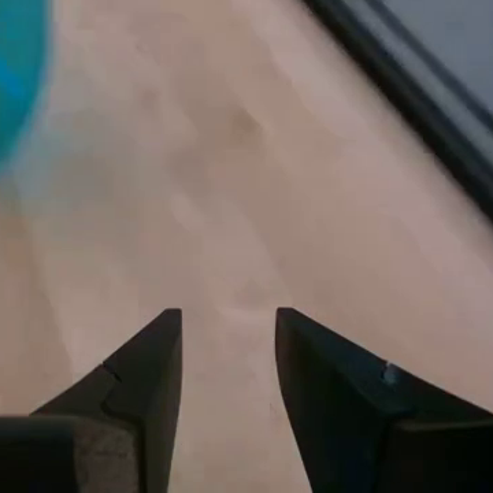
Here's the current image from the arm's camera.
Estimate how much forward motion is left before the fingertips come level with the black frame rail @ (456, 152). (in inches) Roughly 9.1 in.
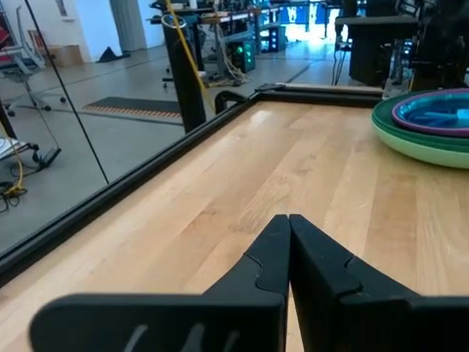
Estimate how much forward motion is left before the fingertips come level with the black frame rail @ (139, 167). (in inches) Roughly 13.2 in.
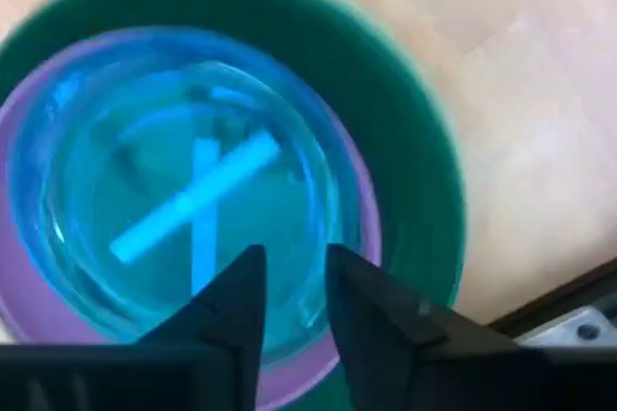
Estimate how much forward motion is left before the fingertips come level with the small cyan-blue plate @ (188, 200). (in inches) Roughly 3.3 in.
